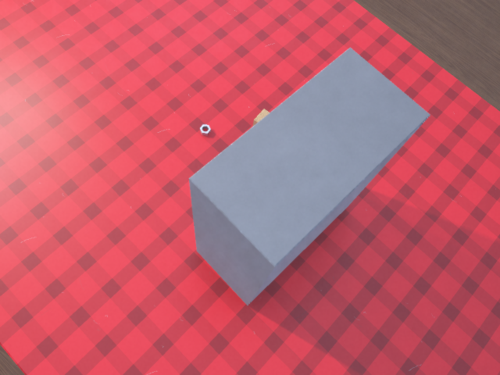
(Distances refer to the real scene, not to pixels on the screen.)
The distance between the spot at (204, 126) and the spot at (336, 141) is 284 mm.
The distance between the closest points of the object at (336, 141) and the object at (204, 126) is 110 mm.
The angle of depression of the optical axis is 68 deg.
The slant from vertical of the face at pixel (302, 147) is 90 deg.
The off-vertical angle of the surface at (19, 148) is 90 deg.
